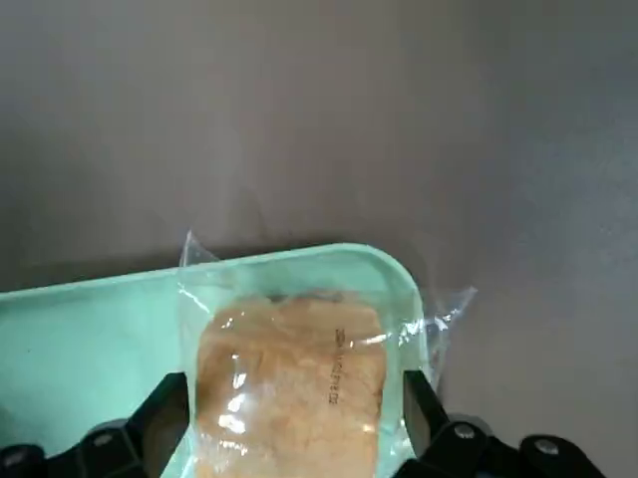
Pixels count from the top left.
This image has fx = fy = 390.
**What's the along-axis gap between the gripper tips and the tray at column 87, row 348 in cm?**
4 centimeters

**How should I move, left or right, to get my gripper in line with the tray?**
left

